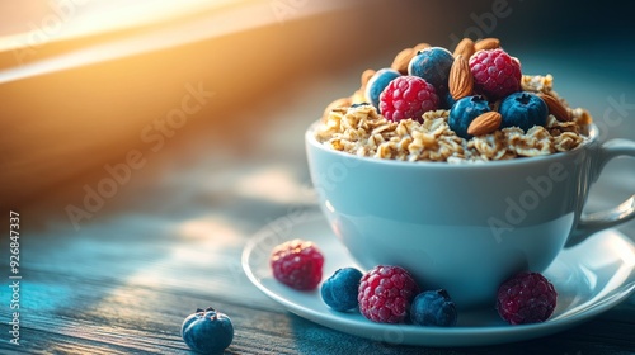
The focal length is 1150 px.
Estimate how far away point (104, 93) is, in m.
0.515
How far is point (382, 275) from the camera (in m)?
0.382
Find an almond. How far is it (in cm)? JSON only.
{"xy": [460, 79], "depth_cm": 39.2}
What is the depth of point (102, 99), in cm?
51.6
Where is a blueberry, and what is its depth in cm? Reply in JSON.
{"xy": [523, 110], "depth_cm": 38.0}
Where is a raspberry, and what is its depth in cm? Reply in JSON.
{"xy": [386, 294], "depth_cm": 37.5}
